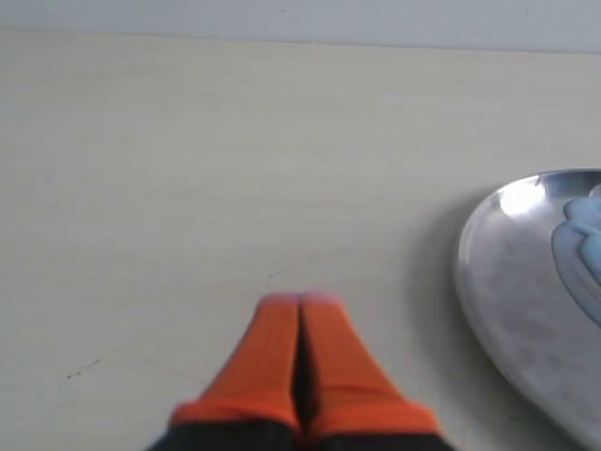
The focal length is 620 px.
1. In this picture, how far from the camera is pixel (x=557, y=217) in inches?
16
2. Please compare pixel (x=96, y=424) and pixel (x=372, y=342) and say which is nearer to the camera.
pixel (x=96, y=424)
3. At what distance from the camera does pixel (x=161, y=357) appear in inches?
13
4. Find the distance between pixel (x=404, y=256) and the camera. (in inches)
15
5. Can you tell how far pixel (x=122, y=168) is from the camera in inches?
17
